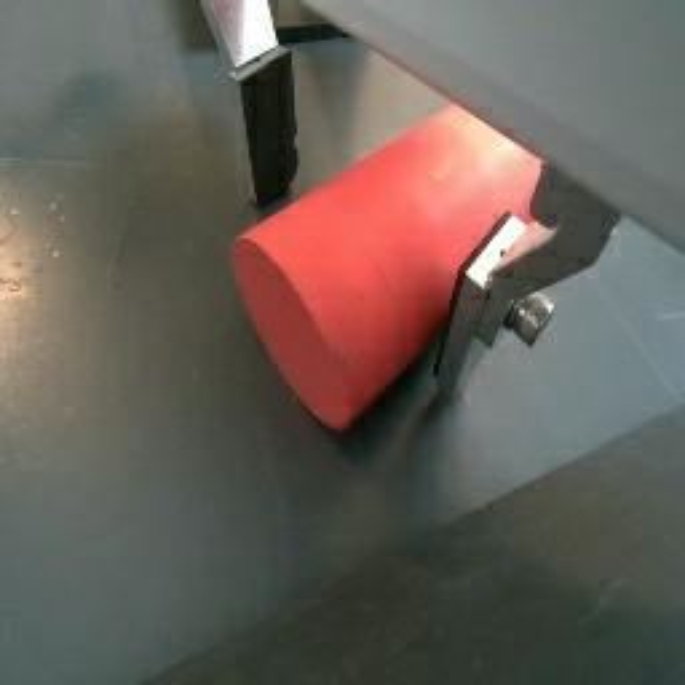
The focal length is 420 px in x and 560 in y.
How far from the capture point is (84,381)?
0.125 metres

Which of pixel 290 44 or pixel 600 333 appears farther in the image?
pixel 290 44

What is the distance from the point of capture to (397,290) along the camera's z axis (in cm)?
11.3

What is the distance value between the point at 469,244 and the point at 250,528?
8.9 cm

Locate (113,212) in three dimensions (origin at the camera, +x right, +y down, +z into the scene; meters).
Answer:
(-0.084, -0.037, 0.157)

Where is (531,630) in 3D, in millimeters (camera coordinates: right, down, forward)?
(36, 40, 76)

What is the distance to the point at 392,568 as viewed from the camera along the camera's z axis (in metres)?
0.104

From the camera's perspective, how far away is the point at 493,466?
5.03 inches

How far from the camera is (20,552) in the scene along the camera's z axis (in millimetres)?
103

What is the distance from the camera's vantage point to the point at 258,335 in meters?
0.140

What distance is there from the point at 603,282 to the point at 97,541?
0.630 ft

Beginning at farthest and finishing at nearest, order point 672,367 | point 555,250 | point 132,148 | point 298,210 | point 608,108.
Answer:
point 132,148 > point 672,367 > point 298,210 > point 555,250 > point 608,108

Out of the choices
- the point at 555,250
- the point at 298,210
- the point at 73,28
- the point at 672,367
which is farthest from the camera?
the point at 73,28

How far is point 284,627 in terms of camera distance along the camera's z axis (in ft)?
0.309

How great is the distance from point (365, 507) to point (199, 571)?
0.046 metres

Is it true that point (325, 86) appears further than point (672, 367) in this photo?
Yes

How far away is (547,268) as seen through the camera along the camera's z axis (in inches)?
3.44

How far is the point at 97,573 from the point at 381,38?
11.1 centimetres

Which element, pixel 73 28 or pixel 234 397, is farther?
pixel 73 28

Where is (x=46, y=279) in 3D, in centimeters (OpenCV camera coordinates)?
(-9.7, -1.6, 14.0)

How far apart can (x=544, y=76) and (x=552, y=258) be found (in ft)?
0.117

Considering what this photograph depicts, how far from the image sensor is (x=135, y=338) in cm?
13.4

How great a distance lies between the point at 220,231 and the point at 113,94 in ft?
0.277
